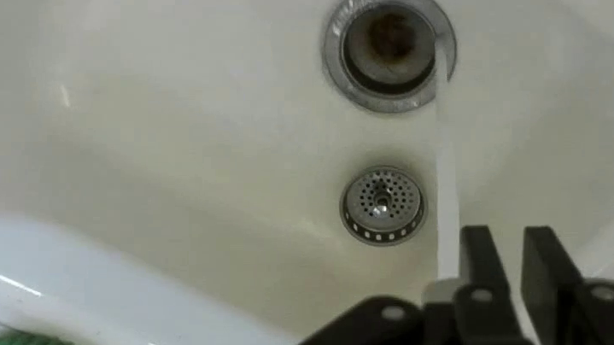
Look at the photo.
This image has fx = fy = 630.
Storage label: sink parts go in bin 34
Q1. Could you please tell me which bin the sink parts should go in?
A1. Bin 34

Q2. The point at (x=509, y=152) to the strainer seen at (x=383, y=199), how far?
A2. 0.129 meters.

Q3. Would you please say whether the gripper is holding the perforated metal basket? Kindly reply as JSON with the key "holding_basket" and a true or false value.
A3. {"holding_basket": false}

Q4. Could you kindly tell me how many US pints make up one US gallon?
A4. 8 pints

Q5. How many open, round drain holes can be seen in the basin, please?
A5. One

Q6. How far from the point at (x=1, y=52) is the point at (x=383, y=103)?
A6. 0.315 meters.

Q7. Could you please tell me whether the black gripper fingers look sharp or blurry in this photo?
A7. Somewhat blurry

